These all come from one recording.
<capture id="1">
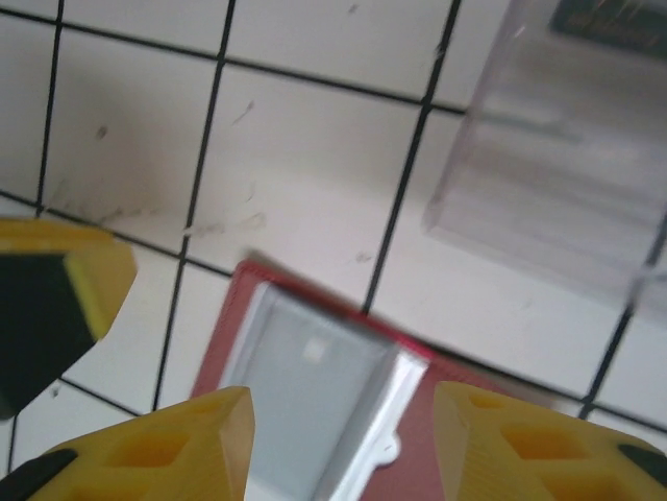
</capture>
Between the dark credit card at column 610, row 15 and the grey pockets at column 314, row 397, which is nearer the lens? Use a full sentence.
Comparing the grey pockets at column 314, row 397 and the dark credit card at column 610, row 15, the smaller distance from the camera belongs to the dark credit card.
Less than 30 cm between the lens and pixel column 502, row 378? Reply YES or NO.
YES
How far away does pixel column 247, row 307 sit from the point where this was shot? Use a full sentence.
Pixel column 247, row 307 appears at a camera distance of 20.6 cm.
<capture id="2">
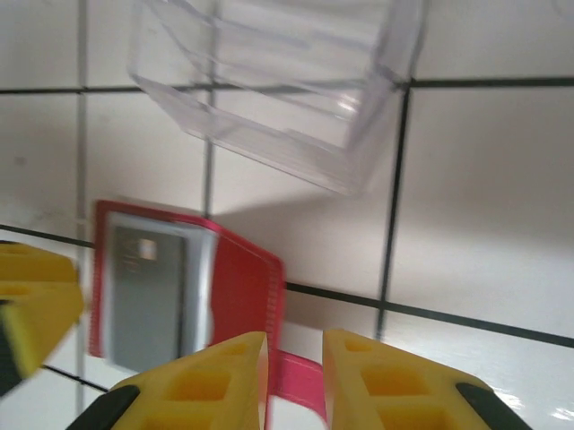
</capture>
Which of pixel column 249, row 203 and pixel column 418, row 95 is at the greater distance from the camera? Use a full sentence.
Looking at pixel column 249, row 203 and pixel column 418, row 95, the one further back is pixel column 249, row 203.
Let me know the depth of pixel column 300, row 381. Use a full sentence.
The camera sees pixel column 300, row 381 at a depth of 17.8 cm.
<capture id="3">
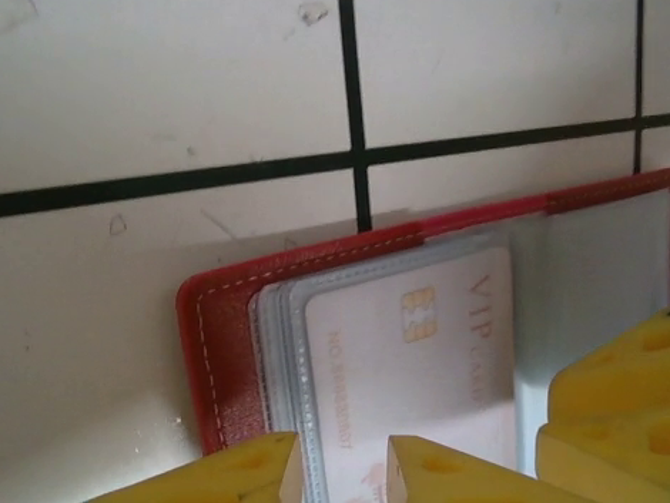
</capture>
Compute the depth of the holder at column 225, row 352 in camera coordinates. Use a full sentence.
The range from the camera to the holder at column 225, row 352 is 10.7 cm.
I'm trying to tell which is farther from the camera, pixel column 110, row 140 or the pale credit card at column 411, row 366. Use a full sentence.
Of pixel column 110, row 140 and the pale credit card at column 411, row 366, the one farther from the camera is the pale credit card at column 411, row 366.
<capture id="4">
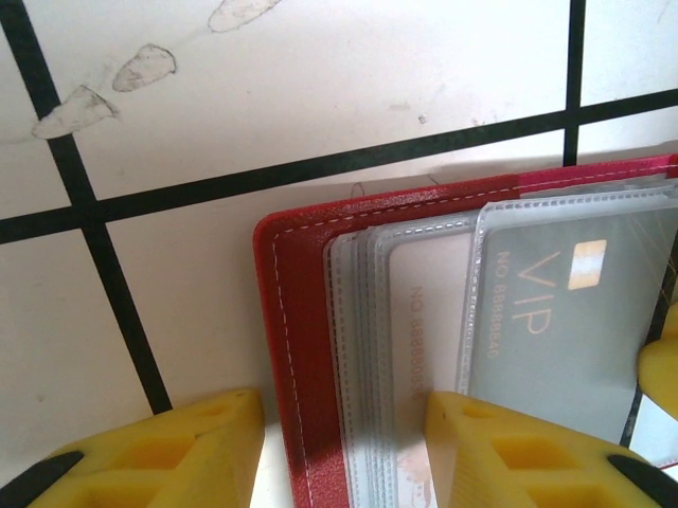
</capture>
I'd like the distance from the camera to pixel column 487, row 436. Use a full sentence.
Pixel column 487, row 436 appears at a camera distance of 6.9 cm.
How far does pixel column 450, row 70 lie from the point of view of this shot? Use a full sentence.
In camera coordinates, pixel column 450, row 70 has a depth of 8.1 cm.
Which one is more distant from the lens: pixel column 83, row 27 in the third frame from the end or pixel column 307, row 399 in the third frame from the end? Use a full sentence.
Checking pixel column 83, row 27 in the third frame from the end against pixel column 307, row 399 in the third frame from the end, the farther from the camera turns out to be pixel column 83, row 27 in the third frame from the end.
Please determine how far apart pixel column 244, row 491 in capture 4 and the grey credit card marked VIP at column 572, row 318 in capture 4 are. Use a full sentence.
Measured in 3D, the distance from pixel column 244, row 491 in capture 4 to the grey credit card marked VIP at column 572, row 318 in capture 4 is 8.1 cm.
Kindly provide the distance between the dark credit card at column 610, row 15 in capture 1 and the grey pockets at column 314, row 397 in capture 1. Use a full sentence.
A string stretched from the dark credit card at column 610, row 15 in capture 1 to the grey pockets at column 314, row 397 in capture 1 would measure 19.7 cm.
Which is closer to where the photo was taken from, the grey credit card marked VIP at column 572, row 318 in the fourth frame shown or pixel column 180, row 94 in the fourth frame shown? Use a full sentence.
Of the grey credit card marked VIP at column 572, row 318 in the fourth frame shown and pixel column 180, row 94 in the fourth frame shown, nearest the camera position is pixel column 180, row 94 in the fourth frame shown.
